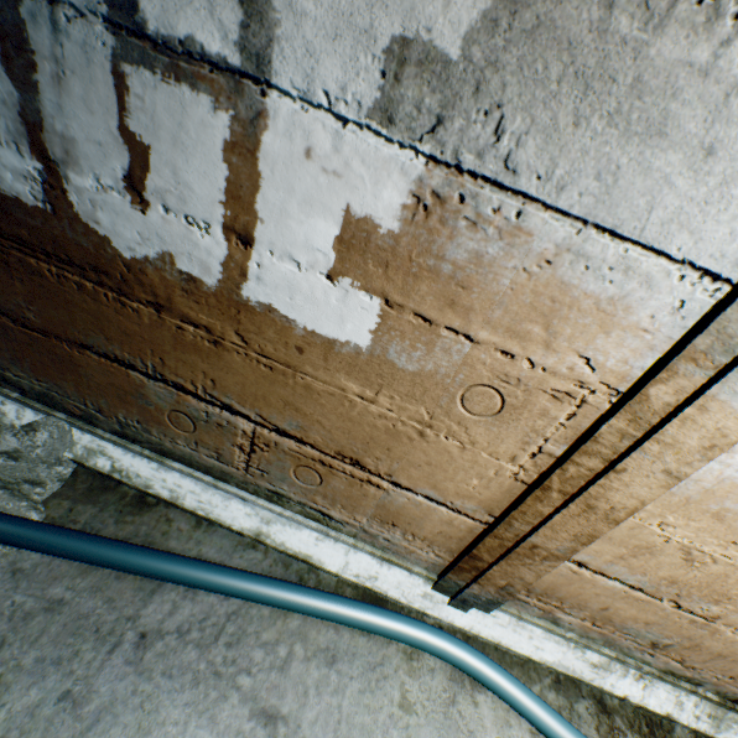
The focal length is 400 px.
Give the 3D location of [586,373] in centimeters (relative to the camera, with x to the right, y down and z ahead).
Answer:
(52, 1, 93)

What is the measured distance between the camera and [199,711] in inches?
51.1

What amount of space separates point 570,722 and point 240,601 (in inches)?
52.2

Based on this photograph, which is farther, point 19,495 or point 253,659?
point 19,495

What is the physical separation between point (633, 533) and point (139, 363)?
5.49ft

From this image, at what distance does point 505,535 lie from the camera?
1.32 metres

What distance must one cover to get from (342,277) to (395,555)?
1223 millimetres

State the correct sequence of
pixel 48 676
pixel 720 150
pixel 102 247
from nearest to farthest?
pixel 720 150 → pixel 102 247 → pixel 48 676

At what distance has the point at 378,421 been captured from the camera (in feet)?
3.99

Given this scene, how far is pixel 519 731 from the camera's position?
1501 millimetres

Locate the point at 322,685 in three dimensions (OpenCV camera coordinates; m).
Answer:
(-0.16, 1.11, 1.43)

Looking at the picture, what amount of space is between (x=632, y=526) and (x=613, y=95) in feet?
3.77

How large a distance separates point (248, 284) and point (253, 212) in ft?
0.64

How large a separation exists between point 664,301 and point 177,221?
1.12m

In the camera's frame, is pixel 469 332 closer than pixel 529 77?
No

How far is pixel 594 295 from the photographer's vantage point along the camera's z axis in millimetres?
818

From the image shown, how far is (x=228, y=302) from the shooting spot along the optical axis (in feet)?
3.60

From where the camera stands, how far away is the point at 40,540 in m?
1.43

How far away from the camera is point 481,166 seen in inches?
28.9

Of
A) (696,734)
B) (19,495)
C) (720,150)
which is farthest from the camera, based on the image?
(696,734)

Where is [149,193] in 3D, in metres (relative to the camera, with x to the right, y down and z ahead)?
(-0.53, -0.43, 0.96)

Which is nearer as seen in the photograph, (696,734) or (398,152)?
(398,152)

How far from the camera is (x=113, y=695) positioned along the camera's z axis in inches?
49.9
